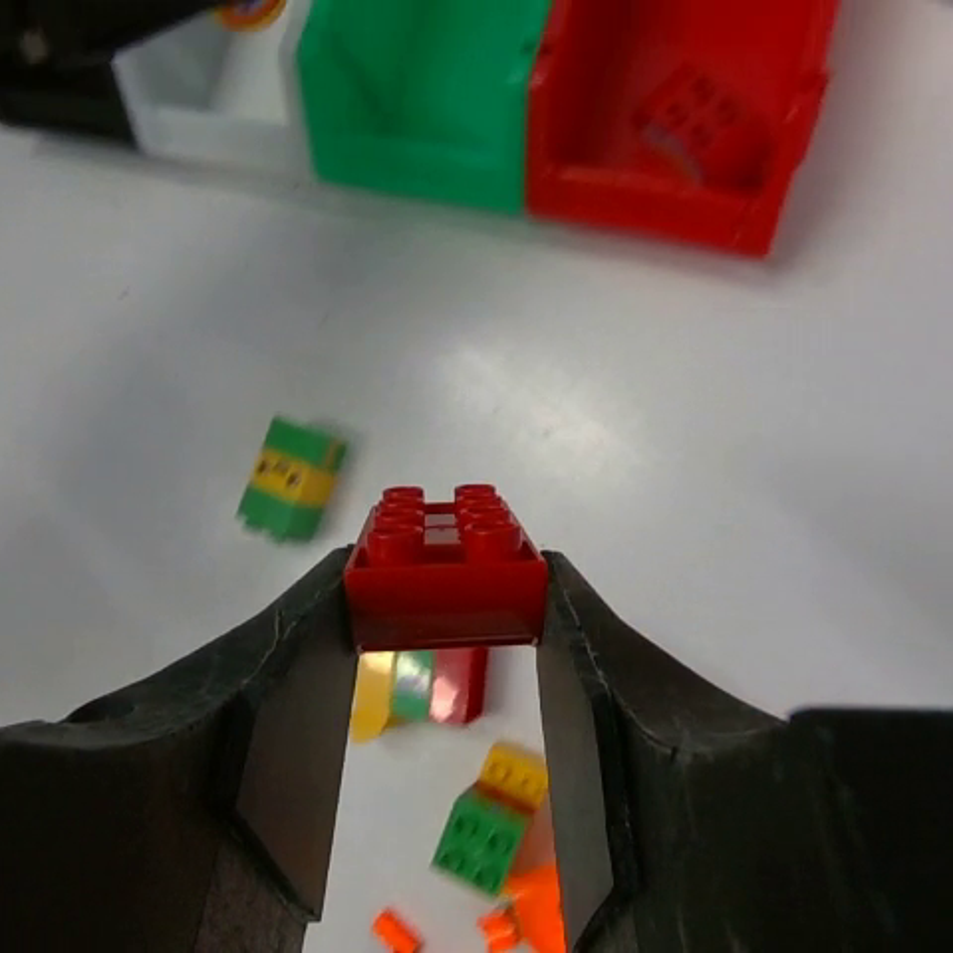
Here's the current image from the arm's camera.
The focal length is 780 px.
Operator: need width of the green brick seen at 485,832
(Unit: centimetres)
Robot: 3.1
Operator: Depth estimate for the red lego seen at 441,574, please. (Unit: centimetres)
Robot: 12.9
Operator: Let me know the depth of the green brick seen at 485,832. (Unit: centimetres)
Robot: 33.2
